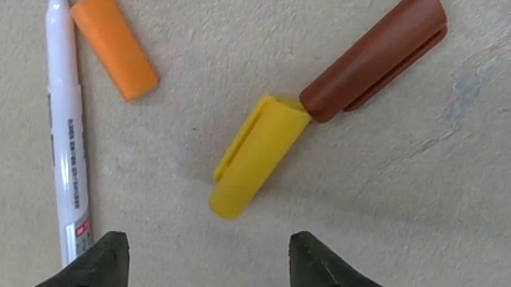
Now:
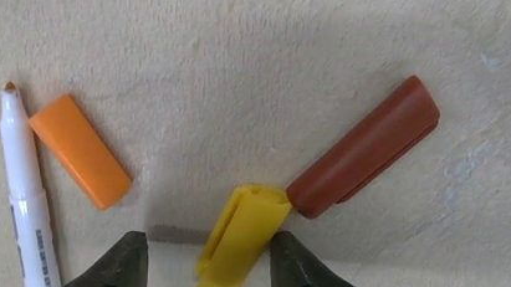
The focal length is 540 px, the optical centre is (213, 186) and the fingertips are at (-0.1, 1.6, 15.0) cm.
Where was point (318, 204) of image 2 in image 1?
[328, 107]
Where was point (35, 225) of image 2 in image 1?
[68, 115]
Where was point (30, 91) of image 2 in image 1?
out of view
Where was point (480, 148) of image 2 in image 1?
[489, 64]
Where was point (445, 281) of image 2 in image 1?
[449, 202]
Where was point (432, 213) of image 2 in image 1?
[439, 129]
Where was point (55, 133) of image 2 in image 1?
[94, 29]
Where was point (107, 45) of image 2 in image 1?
out of view
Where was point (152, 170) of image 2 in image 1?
[178, 71]
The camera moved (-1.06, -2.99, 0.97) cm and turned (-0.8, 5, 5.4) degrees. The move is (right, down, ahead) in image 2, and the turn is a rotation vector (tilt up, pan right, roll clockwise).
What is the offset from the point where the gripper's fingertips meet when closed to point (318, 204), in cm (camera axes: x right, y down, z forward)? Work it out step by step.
Match in image 1: (328, 107)
Lens distortion: small
With the camera's turn undone = (328, 107) rotated by (0.8, -5, -5.4) degrees = (272, 92)
Parallax in y = 92 - 204 = -112 px
Pixels from centre = 92 - 186 = -94 px
Depth = (focal length × move down - pixels from centre × move ahead) / parallax = (540 × (-2.99) - (-94) × 0.97) / (-112) = (-1614.6 - (-91.18)) / (-112) = -1523.42 / (-112) = 13.6 cm
Right of the camera = (x - centre x) × depth / focal length = (318 - 213) × 13.6 / 540 = 2.6 cm
Down from the camera = (y - centre y) × depth / focal length = (204 - 186) × 13.6 / 540 = 0.5 cm
From the fingertips = (right, down, depth) - fingertips = (2.6, 0.5, 13.6) - (-0.1, 1.6, 15.0) = (2.7, -1.1, -1.4) cm
If I closed now, would that point be between the fingertips? maybe
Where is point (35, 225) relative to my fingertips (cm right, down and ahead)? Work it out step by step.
Match in image 1: (68, 115)
Lens distortion: small
With the camera's turn undone = (68, 115) rotated by (0.8, -5, -5.4) degrees = (9, 122)
Parallax in y = 122 - 225 = -103 px
Pixels from centre = 122 - 186 = -64 px
Depth = (focal length × move down - pixels from centre × move ahead) / parallax = (540 × (-2.99) - (-64) × 0.97) / (-103) = (-1614.6 - (-62.08)) / (-103) = -1552.52 / (-103) = 15.1 cm
Right of the camera = (x - centre x) × depth / focal length = (35 - 213) × 15.1 / 540 = -5.0 cm
Down from the camera = (y - centre y) × depth / focal length = (225 - 186) × 15.1 / 540 = 1.1 cm
From the fingertips = (right, down, depth) - fingertips = (-5.0, 1.1, 15.1) - (-0.1, 1.6, 15.0) = (-4.9, -0.5, 0.1) cm
If I closed now, would that point be between the fingertips? maybe
